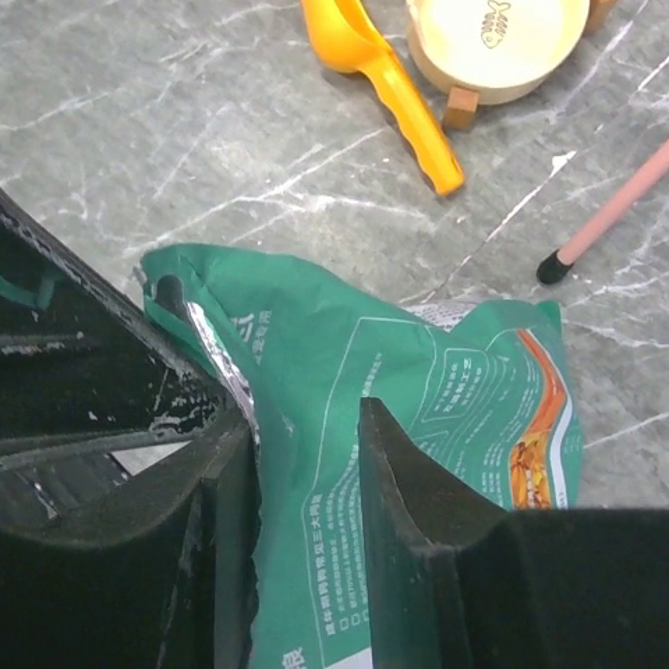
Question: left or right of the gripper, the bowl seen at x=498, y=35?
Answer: right

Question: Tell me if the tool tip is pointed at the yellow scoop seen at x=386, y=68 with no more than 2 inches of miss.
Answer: no

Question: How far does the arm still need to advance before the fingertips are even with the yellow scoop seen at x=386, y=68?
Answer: about 35.3 centimeters

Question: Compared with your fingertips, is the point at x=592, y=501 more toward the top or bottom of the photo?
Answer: bottom

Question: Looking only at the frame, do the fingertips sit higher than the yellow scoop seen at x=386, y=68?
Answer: no

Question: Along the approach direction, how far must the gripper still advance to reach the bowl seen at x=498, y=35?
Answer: about 38.1 centimeters

